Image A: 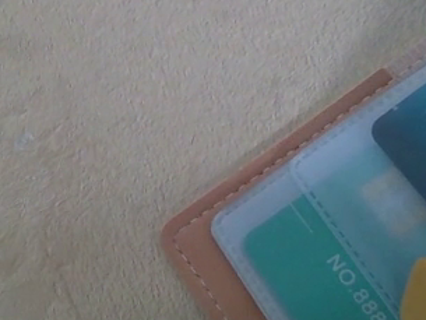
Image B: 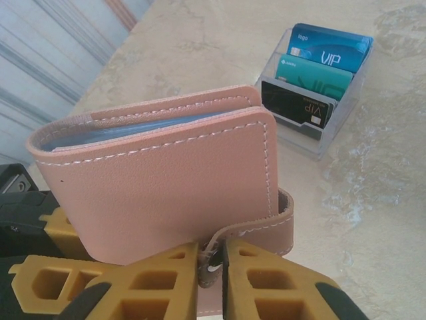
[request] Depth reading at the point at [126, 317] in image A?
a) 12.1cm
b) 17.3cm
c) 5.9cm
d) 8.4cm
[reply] a) 12.1cm
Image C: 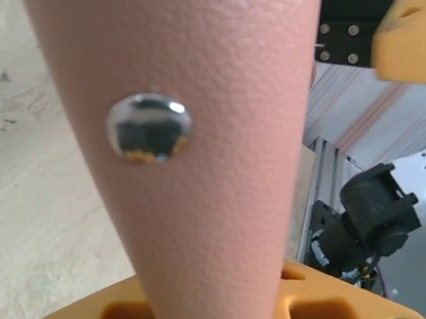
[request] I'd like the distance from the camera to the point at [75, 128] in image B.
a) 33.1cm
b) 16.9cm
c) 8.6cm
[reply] c) 8.6cm
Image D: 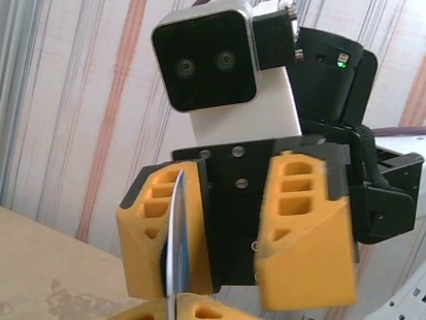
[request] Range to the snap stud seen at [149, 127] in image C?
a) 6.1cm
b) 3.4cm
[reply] b) 3.4cm
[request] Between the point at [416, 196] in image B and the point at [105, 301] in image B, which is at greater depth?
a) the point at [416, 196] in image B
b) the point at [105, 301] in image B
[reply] a) the point at [416, 196] in image B
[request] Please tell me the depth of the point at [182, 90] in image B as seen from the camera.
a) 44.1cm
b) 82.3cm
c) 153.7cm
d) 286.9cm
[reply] a) 44.1cm
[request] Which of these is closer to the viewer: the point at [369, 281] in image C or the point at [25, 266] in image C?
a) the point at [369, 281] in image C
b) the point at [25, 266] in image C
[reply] b) the point at [25, 266] in image C
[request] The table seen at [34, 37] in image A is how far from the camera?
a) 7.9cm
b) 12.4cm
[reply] b) 12.4cm
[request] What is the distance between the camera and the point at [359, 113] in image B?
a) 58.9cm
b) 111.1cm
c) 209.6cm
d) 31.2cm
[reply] d) 31.2cm
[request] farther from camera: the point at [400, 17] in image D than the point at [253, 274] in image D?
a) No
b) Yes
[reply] b) Yes
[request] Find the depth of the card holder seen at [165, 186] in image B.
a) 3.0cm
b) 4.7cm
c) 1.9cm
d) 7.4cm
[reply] d) 7.4cm
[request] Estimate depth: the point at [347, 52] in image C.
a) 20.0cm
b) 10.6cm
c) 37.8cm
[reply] a) 20.0cm
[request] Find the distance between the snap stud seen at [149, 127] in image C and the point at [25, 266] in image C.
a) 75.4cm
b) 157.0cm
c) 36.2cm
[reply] c) 36.2cm
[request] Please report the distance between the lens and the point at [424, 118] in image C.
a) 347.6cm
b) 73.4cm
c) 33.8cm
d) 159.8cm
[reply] b) 73.4cm
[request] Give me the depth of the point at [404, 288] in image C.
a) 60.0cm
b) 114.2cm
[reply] a) 60.0cm
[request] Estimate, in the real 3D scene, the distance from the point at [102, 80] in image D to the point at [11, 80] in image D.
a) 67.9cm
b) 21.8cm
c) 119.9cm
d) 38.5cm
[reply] b) 21.8cm
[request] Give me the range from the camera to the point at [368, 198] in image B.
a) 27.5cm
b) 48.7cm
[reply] a) 27.5cm
